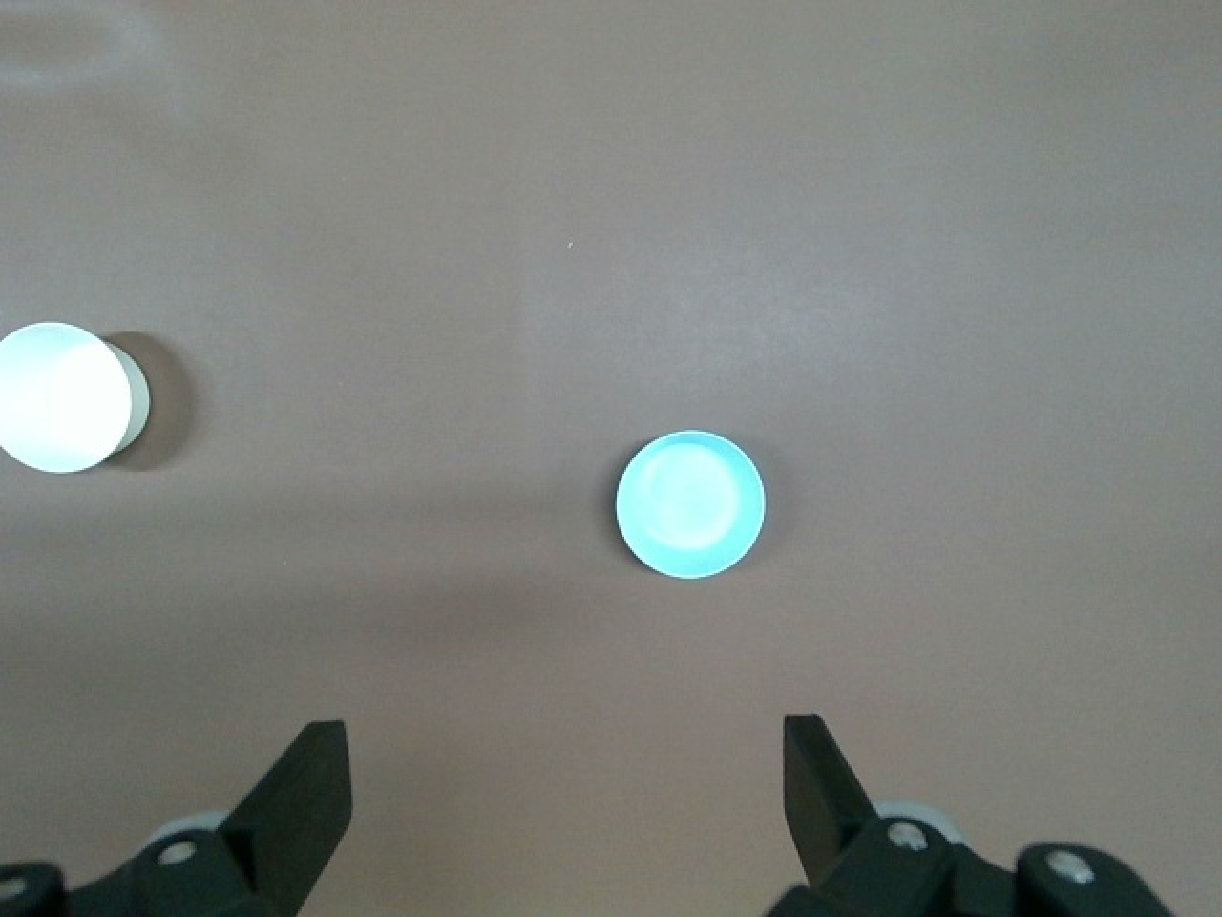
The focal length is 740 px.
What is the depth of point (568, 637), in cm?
65.3
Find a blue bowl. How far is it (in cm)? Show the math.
Pixel: (688, 505)
Endpoints: (615, 504), (766, 504)
Apparent size = 766 - 615 = 151 px
True size ≈ 12.5 cm
Distance from the camera = focal length · true size / apparent size = 740 · 12.5 / 151 = 61.3 cm
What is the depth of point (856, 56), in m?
0.60
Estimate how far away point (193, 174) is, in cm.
61.5
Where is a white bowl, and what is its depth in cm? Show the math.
Pixel: (62, 396)
Endpoints: (75, 327), (75, 472)
Apparent size = 472 - 327 = 145 px
True size ≈ 11.8 cm
Distance from the camera = focal length · true size / apparent size = 740 · 11.8 / 145 = 60.2 cm
